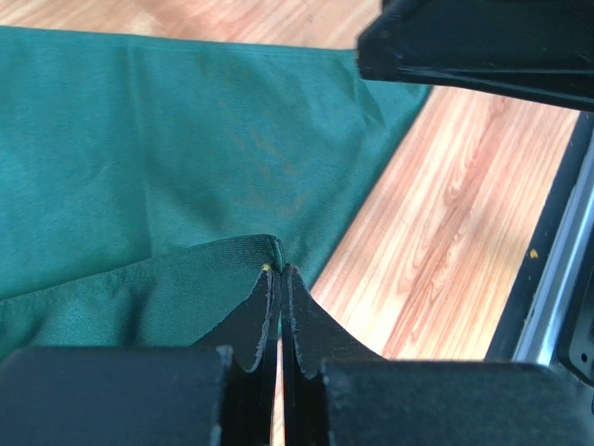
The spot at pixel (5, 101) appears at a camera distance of 19 centimeters.
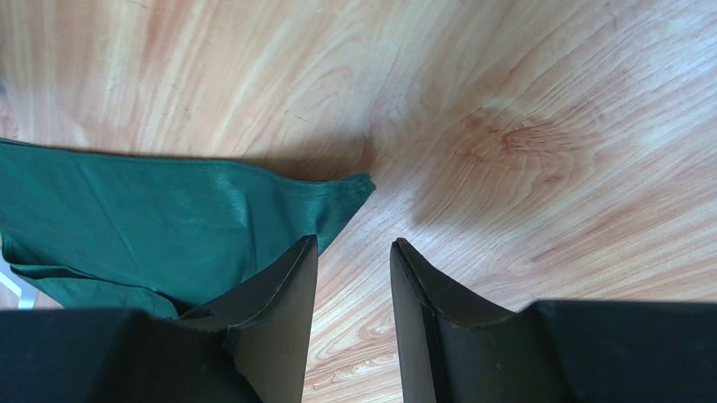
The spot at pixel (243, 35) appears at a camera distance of 14 centimeters.
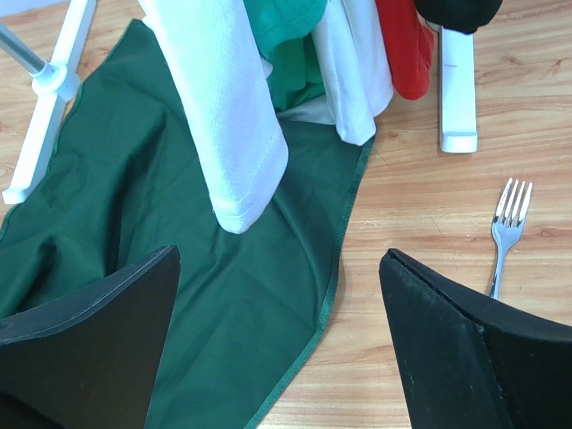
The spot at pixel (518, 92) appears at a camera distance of 37 centimeters.
